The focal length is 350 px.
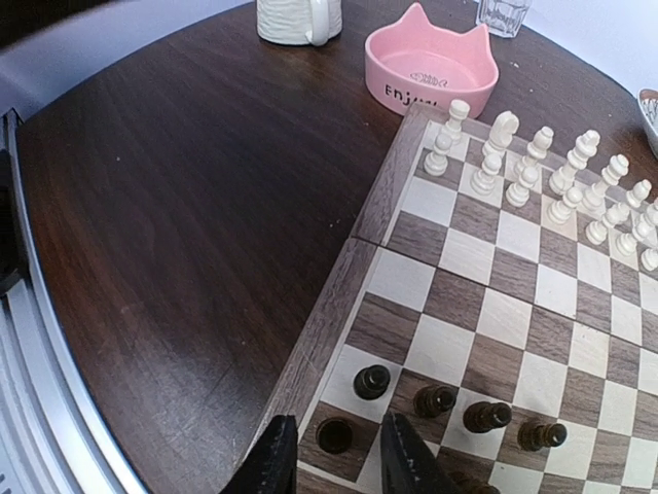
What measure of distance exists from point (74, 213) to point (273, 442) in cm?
26.0

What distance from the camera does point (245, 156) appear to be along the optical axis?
0.258m

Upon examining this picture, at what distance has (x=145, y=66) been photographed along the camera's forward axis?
0.338 meters

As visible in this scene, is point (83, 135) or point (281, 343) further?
point (83, 135)

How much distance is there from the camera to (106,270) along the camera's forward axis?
0.205 metres

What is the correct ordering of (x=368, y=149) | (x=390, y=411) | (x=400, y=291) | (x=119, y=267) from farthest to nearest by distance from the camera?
(x=368, y=149) → (x=119, y=267) → (x=400, y=291) → (x=390, y=411)

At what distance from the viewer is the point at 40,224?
22.3 cm

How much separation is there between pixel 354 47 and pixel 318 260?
0.268 meters

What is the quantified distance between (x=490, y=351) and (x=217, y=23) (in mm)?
487

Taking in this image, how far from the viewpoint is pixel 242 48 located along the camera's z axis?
347mm

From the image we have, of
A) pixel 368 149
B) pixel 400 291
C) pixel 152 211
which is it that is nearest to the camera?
pixel 400 291

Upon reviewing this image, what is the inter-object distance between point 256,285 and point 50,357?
0.507ft

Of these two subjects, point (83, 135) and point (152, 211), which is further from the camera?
point (83, 135)

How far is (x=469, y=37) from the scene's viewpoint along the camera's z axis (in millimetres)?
295

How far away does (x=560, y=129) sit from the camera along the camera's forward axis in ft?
0.970

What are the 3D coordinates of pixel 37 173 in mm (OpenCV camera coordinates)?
(-293, -70, 253)

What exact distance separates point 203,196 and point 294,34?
0.219m

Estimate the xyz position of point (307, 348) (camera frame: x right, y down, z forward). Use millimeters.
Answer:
(-13, 50, 161)

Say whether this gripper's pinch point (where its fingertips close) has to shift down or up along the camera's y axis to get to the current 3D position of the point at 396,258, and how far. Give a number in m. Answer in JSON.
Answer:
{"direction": "up", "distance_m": 0.047}

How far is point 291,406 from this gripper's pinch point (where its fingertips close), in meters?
0.062

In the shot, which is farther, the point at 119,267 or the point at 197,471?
the point at 119,267

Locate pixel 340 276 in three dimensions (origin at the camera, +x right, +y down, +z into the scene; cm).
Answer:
(0.3, 1.7, 18.0)

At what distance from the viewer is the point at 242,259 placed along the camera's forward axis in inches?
8.39

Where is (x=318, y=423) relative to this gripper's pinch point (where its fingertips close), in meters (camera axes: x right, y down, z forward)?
(-0.009, 0.026, 0.051)

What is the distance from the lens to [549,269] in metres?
0.185

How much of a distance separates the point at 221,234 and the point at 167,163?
0.298 ft

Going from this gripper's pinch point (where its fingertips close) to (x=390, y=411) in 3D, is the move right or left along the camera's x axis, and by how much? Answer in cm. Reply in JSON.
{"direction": "right", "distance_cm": 2.4}
